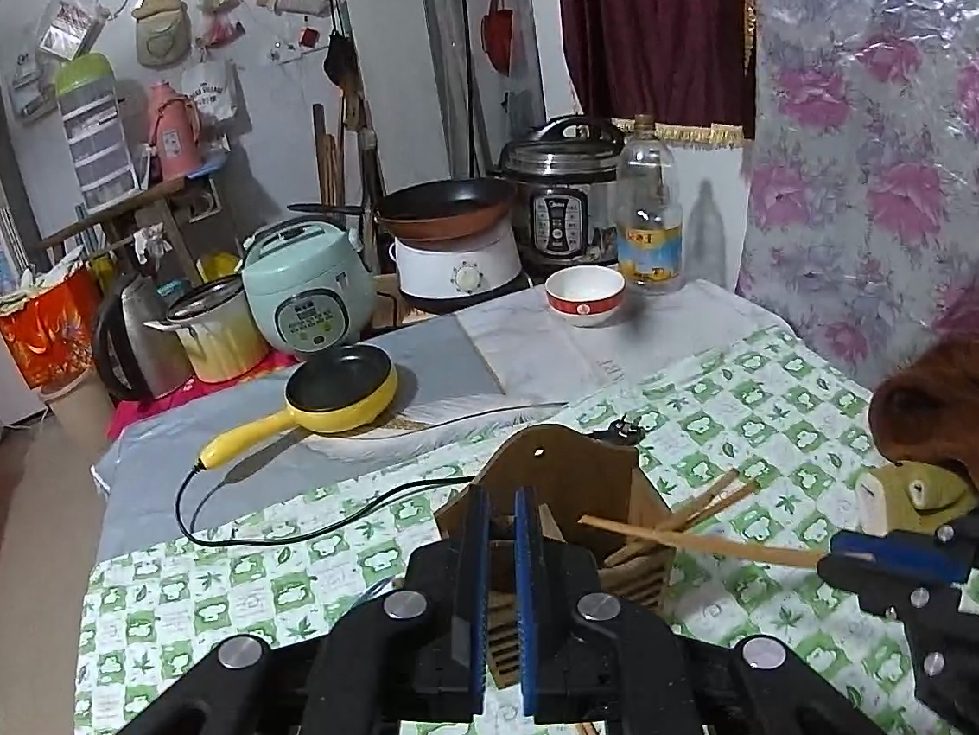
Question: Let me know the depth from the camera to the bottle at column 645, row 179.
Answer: 761 millimeters.

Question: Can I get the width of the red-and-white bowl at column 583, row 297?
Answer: 113 millimeters.

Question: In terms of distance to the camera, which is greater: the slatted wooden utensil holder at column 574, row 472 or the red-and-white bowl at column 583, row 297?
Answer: The red-and-white bowl.

